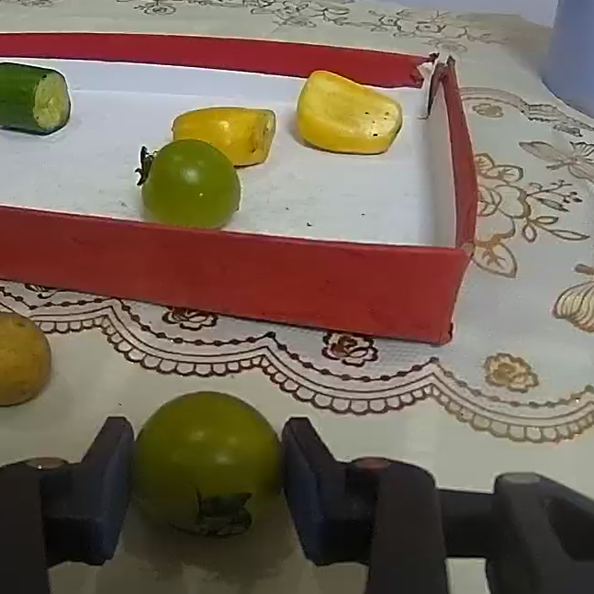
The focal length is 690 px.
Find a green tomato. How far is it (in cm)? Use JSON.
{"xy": [207, 466], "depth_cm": 12.5}
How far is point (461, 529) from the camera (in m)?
0.086
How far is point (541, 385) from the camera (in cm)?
19.3
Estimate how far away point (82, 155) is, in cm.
31.4
